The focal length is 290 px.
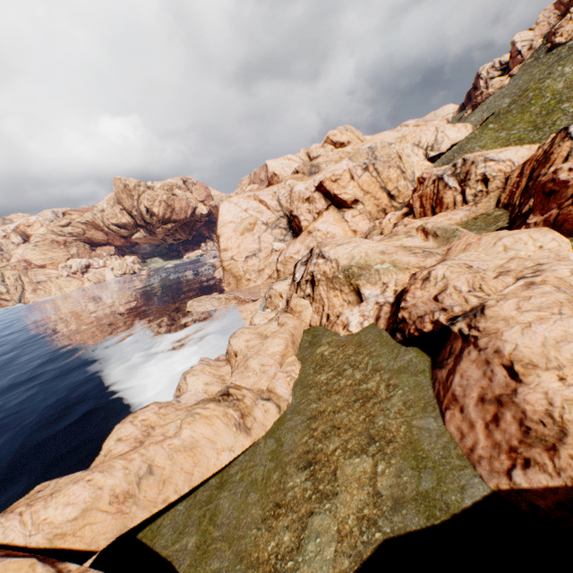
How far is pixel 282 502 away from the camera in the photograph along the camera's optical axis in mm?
11727

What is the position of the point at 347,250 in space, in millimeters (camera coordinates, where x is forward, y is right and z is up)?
(26641, 5703, 3372)

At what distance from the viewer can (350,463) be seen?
1204 centimetres

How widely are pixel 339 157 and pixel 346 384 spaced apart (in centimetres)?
6851

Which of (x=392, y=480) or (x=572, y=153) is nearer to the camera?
(x=392, y=480)

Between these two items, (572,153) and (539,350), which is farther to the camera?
(572,153)

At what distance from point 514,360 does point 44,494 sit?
62.5ft

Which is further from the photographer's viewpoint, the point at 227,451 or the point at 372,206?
the point at 372,206

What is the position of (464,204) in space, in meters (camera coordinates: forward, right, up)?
(39.47, 24.48, 11.29)

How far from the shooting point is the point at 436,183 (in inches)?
1727

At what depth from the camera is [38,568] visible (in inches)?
340

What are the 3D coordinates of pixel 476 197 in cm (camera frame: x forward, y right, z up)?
(3853, 2559, 1198)

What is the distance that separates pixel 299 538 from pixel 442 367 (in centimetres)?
944

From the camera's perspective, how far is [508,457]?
8820mm

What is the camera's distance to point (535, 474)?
799 cm

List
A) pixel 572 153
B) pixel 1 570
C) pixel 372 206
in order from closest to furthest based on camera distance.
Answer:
pixel 1 570
pixel 572 153
pixel 372 206

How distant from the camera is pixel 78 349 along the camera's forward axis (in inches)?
1762

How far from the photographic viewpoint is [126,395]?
2759cm

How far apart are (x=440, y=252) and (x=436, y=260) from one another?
1.73m

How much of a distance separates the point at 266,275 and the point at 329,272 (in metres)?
35.8

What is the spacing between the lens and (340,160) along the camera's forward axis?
6856cm

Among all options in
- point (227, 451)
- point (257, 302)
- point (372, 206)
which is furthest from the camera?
point (372, 206)

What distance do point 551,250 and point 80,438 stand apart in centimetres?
3526
